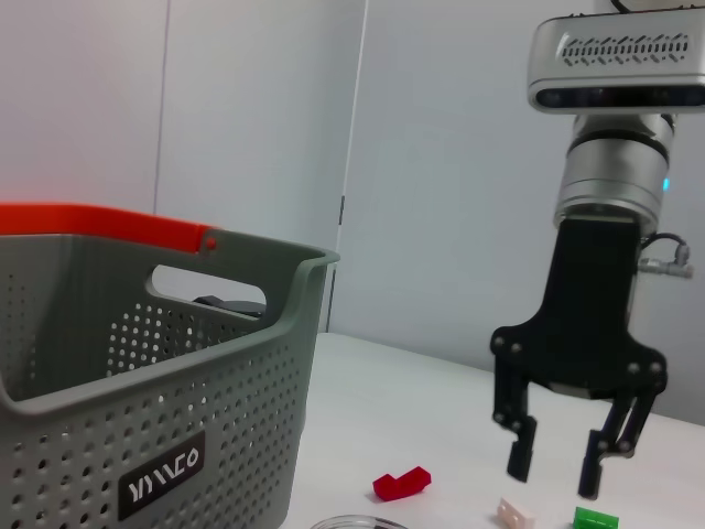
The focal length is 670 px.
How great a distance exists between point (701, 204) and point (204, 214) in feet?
1.945

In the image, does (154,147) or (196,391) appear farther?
(154,147)

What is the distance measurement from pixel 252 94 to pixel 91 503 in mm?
556

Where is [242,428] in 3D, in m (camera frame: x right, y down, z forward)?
(-0.057, 0.088, 0.374)

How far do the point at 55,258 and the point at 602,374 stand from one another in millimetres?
410

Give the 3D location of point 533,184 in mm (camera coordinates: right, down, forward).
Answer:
(249, -112, 891)

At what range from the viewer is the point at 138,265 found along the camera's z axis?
1.787 ft

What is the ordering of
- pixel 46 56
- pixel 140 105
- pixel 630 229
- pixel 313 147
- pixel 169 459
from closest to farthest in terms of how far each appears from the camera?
1. pixel 169 459
2. pixel 630 229
3. pixel 46 56
4. pixel 140 105
5. pixel 313 147

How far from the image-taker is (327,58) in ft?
2.900

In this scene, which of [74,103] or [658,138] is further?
[74,103]

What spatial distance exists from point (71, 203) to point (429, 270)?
21.12 inches

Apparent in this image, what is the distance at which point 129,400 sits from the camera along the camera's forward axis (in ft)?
0.937

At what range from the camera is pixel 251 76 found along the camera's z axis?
29.25 inches

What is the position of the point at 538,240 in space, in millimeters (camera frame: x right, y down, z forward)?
(256, -38, 896)

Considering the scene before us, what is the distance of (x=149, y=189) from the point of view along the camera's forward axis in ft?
2.077

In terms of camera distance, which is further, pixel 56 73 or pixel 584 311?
pixel 56 73

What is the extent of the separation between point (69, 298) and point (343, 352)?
1.460 ft

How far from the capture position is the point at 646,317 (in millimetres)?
859

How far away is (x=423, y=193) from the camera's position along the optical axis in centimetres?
94.6

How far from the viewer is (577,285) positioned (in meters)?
0.370

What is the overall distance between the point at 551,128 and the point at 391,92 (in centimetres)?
22.4

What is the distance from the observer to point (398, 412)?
0.720m

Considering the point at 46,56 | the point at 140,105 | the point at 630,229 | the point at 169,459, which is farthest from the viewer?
the point at 140,105
